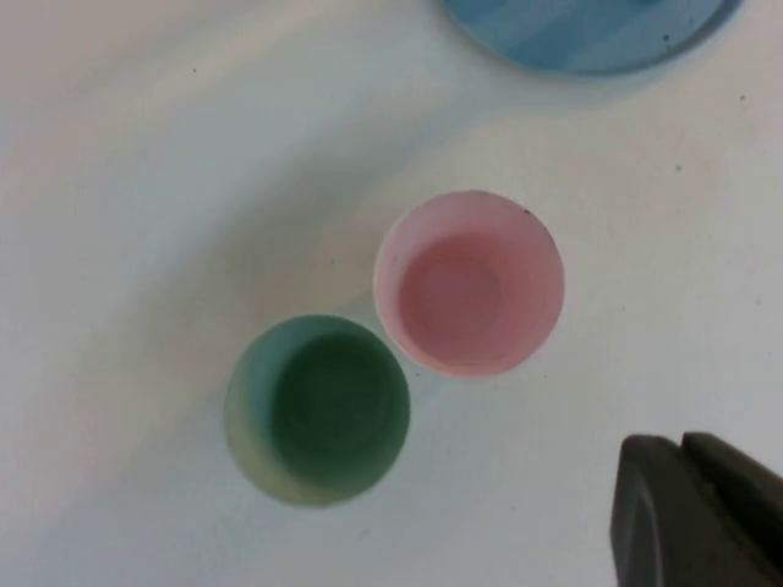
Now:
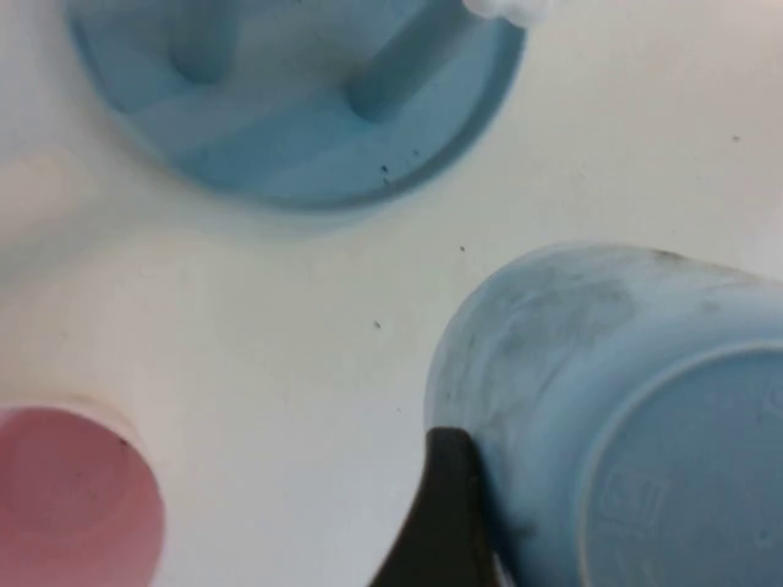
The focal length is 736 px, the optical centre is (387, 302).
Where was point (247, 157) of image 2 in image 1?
[555, 43]
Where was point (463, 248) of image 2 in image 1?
[743, 97]
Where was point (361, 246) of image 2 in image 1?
[652, 102]
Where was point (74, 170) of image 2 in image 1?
[433, 73]
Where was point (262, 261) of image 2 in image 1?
[572, 122]
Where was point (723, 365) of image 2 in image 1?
out of view
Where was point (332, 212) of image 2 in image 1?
[625, 77]
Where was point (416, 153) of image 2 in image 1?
[691, 21]
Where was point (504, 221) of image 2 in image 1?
[776, 69]
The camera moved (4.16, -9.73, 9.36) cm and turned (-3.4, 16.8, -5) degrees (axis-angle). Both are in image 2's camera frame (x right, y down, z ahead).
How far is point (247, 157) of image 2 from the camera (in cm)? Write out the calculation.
Same point in image 1: (555, 43)
Lens distortion: small
With the camera's turn undone = (555, 43) rotated by (3.4, -16.8, 5) degrees = (361, 7)
Shift in y = 7 - 157 = -150 px
Pixels from centre = 7 - 302 = -295 px
Depth = (focal length * move down - pixels from centre * move ahead) / shift = (736 * (-9.73) - (-295) * 9.36) / (-150) = (-7161.28 - (-2761.2)) / (-150) = -4400.08 / (-150) = 29.3 cm
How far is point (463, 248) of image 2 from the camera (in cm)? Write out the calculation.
Same point in image 1: (743, 97)
Lens distortion: small
With the camera's turn undone = (743, 97) rotated by (3.4, -16.8, 5) degrees = (524, 91)
Shift in y = 91 - 248 = -157 px
Pixels from centre = 91 - 302 = -211 px
Depth = (focal length * move down - pixels from centre * move ahead) / shift = (736 * (-9.73) - (-211) * 9.36) / (-157) = (-7161.28 - (-1974.96)) / (-157) = -5186.32 / (-157) = 33.0 cm
